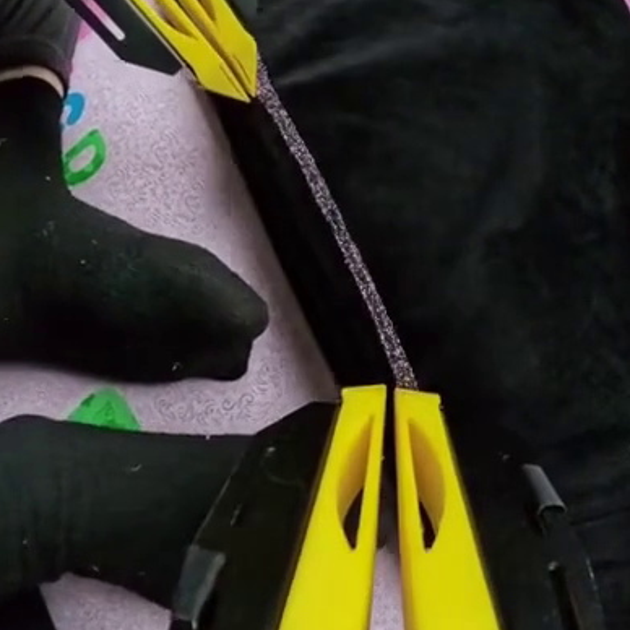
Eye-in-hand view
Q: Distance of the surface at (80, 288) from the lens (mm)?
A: About 249 millimetres
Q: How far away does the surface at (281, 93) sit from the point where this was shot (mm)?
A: About 339 millimetres
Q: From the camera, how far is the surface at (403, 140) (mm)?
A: About 314 millimetres
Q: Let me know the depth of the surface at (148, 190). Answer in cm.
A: About 34.1 centimetres
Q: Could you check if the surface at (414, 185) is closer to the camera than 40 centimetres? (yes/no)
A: Yes
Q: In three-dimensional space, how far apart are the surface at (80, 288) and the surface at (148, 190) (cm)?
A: About 12.1 centimetres
